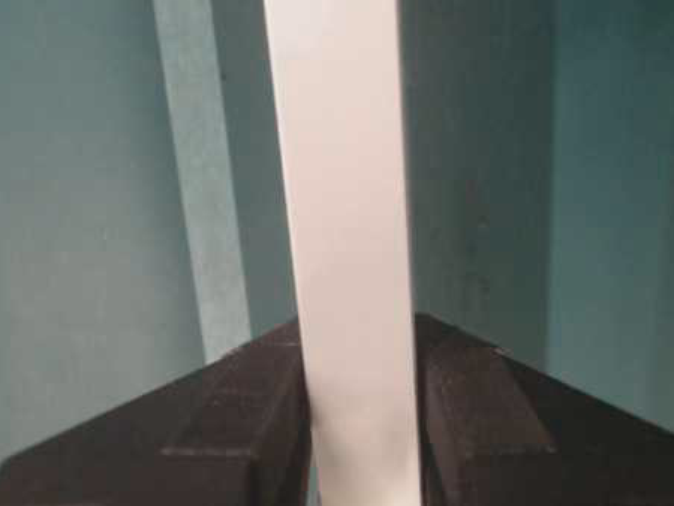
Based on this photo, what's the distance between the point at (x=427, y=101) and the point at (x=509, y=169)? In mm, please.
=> approximately 25 mm
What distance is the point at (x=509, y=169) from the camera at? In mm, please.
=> approximately 220 mm
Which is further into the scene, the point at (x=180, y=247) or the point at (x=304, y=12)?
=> the point at (x=180, y=247)
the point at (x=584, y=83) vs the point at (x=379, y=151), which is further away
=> the point at (x=584, y=83)
